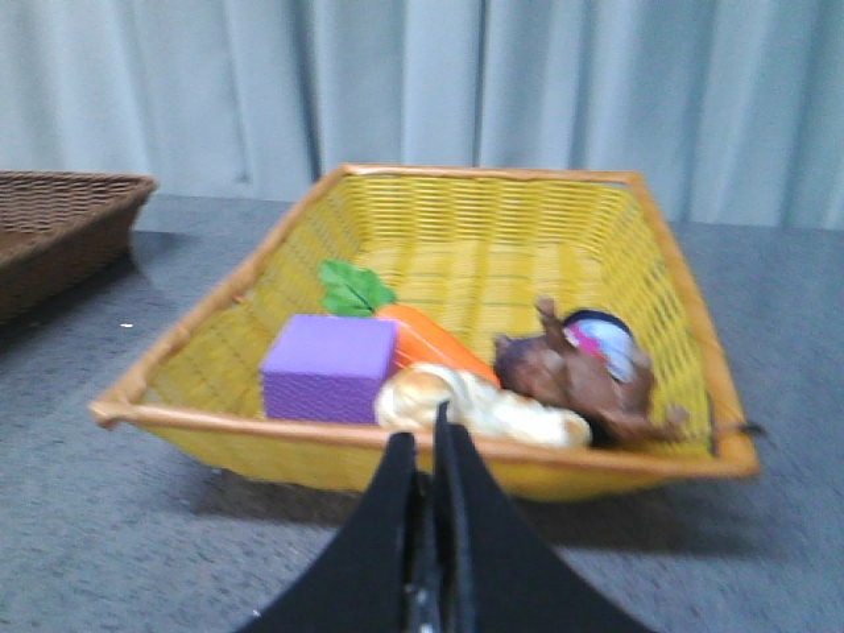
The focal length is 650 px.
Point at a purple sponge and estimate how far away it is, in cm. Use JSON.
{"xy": [326, 365], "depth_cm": 31.8}
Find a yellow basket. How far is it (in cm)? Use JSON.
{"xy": [467, 243], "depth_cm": 62.1}
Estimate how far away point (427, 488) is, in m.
0.096
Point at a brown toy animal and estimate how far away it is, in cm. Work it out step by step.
Location: (543, 368)
Edge pixels: (518, 338), (686, 420)
Span in pixels = sqrt((686 - 518)^2 + (420 - 338)^2) = 187 px
True span ≈ 8.9 cm
Distance from the camera = focal length * true span / span in pixels = 650 * 8.9 / 187 = 30.9 cm
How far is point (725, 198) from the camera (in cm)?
71.9
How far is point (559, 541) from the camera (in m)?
0.308
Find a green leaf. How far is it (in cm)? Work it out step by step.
Location: (356, 293)
Edge pixels: (325, 288), (388, 288)
Span in pixels = 388 - 325 = 63 px
True span ≈ 4.4 cm
Distance from the camera = focal length * true span / span in pixels = 650 * 4.4 / 63 = 45.4 cm
